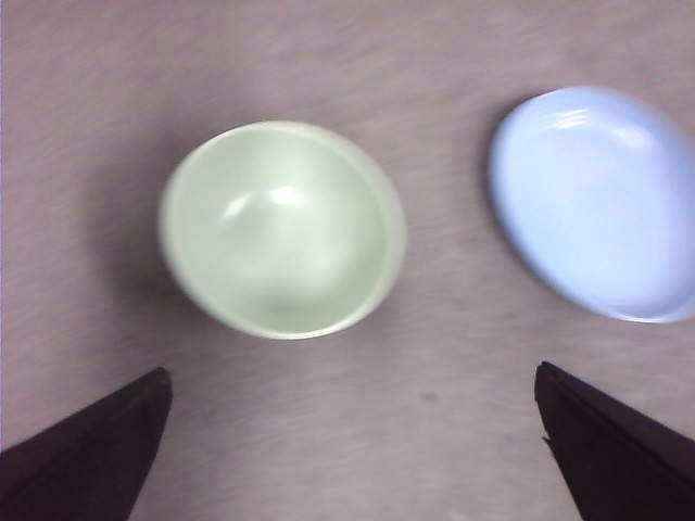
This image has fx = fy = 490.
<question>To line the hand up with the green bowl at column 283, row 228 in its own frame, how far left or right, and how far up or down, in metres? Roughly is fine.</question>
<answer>Move the gripper 0.05 m left and 0.03 m down.</answer>
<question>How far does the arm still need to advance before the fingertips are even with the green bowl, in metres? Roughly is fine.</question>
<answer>That'd be 0.23 m.</answer>
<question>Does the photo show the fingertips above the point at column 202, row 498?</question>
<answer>Yes.</answer>
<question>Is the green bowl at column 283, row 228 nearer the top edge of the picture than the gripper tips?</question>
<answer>Yes.</answer>
